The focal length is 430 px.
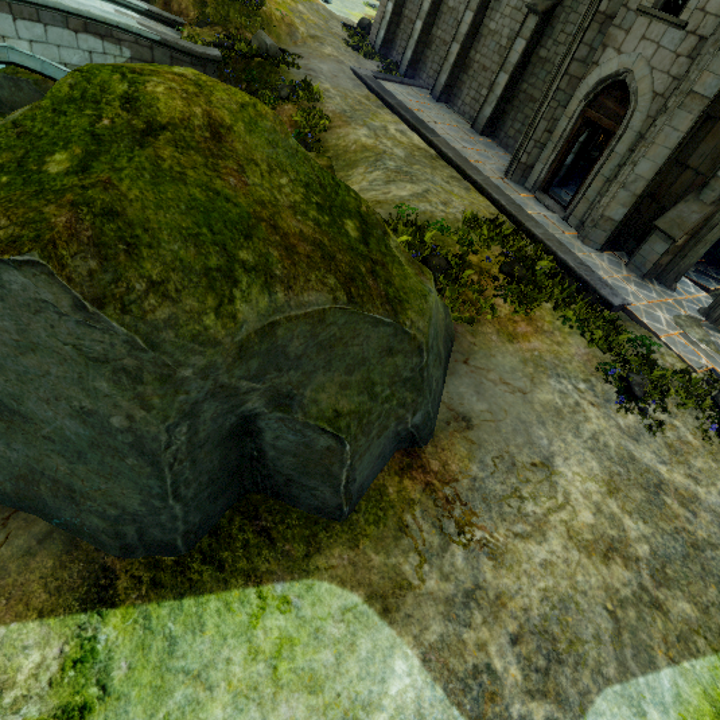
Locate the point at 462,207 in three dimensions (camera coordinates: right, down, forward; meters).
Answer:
(2.76, -4.08, 11.30)

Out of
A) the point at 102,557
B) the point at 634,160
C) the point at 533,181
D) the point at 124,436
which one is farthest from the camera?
the point at 533,181

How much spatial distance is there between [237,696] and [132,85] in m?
5.67

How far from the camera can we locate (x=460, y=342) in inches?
322

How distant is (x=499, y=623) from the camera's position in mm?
4882

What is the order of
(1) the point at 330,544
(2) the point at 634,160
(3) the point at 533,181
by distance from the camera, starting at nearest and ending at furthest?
(1) the point at 330,544
(2) the point at 634,160
(3) the point at 533,181

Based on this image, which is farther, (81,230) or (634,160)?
(634,160)

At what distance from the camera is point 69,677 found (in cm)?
380

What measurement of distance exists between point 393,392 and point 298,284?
71.8 inches

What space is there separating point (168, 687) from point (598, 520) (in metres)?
5.69

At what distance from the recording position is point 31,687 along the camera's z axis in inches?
146

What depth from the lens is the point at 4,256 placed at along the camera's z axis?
3.12 metres

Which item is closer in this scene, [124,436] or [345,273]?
[124,436]

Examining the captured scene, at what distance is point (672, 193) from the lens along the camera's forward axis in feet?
36.8

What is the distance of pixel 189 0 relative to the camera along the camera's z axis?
17.0 meters

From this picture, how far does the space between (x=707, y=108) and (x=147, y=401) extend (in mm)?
13342

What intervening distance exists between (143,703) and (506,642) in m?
3.60

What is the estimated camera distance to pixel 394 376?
5.22 m

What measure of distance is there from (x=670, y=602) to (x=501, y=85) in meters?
17.5

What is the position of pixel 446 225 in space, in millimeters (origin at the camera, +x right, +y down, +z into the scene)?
(2086, -3231, 10153)

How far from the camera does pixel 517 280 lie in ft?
31.0

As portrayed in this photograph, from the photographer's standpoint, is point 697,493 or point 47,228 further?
point 697,493

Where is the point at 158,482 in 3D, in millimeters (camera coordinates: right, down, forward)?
(-1749, 1066, 3899)
